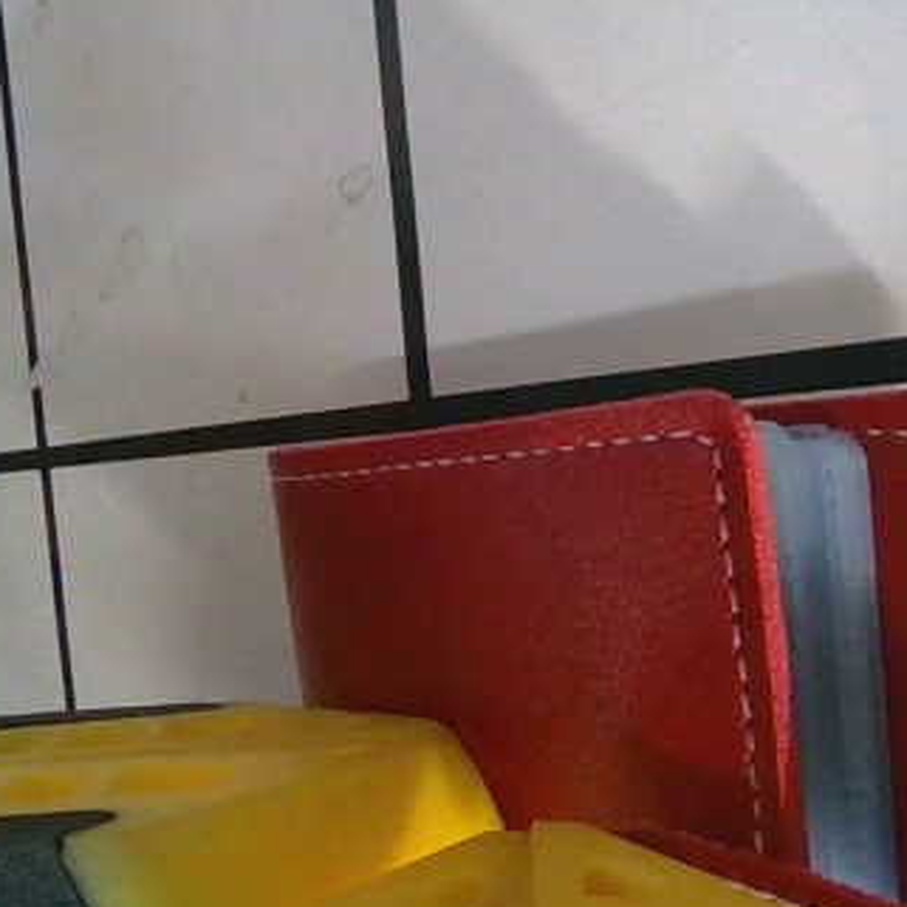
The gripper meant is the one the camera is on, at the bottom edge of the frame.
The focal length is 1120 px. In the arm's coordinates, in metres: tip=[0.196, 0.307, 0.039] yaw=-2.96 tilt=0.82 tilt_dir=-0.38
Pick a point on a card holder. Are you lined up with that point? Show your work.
Card holder: pixel (535, 611)
Spot straight below the gripper: (719, 799)
Error right in the image ≈ -0.006 m
Error up in the image ≈ 0.021 m
Image right, in the arm's axes = (cos(yaw), sin(yaw)) = (cos(-2.96), sin(-2.96)) = (-0.984, -0.181)
Image up, in the arm's axes = (-sin(yaw), cos(yaw)) = (0.181, -0.984)
Move = error right × image right + error up × image up = -0.006 × (-0.984, -0.181) + 0.021 × (0.181, -0.984) = (0.010, -0.020) m
Target = tip + move = (0.196, 0.307) + (0.010, -0.020) = (0.206, 0.287) m
Distance to move = √(0.010² + (-0.020)²) = 0.022 m
Lined up (within 0.02 m)? 0.022 ≥ 0.02, so no
